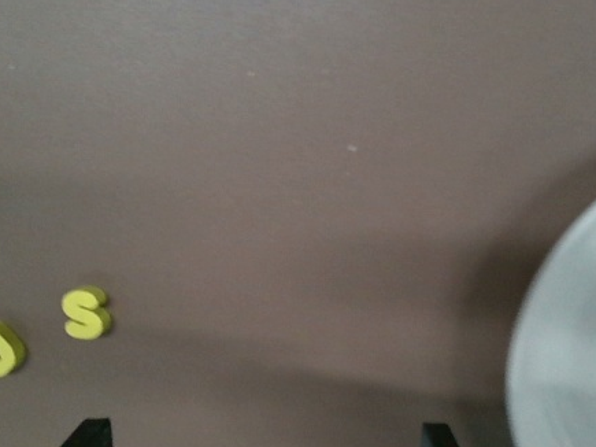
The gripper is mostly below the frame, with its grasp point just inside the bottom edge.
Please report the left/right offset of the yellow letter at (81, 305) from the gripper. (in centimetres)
It's 9.6 cm to the left.
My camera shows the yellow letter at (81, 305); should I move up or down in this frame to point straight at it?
Head up to aim at the yellow letter at (81, 305).
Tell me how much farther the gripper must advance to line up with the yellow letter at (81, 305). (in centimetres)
9.2 cm forward.
